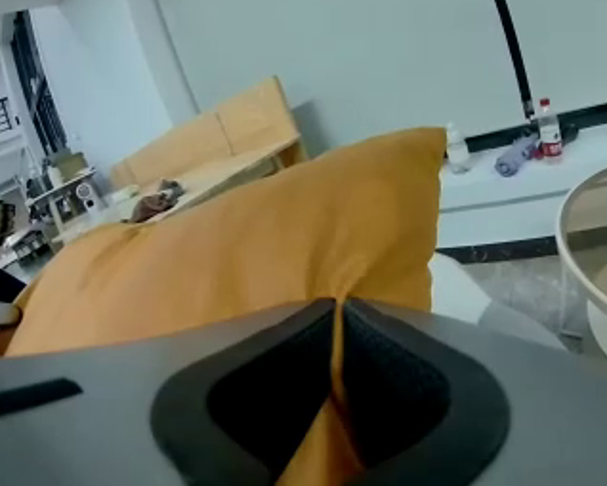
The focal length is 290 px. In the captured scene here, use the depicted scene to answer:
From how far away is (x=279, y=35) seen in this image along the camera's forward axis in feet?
3.638

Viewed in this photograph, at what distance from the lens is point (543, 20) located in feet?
1.864

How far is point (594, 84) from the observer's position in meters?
0.601

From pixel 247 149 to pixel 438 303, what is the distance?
111.2cm

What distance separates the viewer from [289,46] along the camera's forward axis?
1123 millimetres

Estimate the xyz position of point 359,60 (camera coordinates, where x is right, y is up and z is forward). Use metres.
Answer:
(0.225, 0.748, 1.006)

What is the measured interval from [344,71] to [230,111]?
573mm

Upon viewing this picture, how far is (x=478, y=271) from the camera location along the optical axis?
3.555 feet

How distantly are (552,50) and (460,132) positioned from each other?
0.459 m

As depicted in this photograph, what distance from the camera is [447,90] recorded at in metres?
0.908

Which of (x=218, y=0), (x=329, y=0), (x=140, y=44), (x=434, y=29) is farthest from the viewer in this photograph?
(x=140, y=44)

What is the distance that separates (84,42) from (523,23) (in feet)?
9.375

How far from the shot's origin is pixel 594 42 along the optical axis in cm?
51.5

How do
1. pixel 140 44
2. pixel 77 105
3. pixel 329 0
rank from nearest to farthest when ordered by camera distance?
1. pixel 329 0
2. pixel 140 44
3. pixel 77 105

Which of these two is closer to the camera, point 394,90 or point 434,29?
point 434,29

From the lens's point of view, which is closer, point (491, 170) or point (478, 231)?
point (491, 170)

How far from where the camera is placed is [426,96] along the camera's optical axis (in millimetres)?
965

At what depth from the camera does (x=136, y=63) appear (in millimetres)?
1442

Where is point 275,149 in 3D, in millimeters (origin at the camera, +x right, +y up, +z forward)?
(-105, 332, 1003)

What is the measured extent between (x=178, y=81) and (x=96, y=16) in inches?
35.61

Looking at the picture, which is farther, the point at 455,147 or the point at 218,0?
the point at 218,0

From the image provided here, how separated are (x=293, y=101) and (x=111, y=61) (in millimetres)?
1438

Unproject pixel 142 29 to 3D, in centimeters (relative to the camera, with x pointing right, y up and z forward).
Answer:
(-103.1, 120.0, 131.7)
